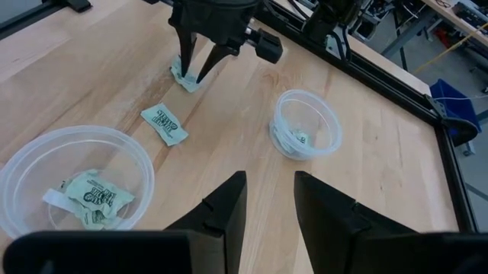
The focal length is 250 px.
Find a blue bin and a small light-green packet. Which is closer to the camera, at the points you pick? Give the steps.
Blue bin: at (460, 109), depth ≈ 235.5 cm
Small light-green packet: at (160, 118), depth ≈ 30.9 cm
Depths: 30.9 < 235.5
Answer: small light-green packet
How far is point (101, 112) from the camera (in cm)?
28.6
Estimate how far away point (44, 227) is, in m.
0.213
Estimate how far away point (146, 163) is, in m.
0.221
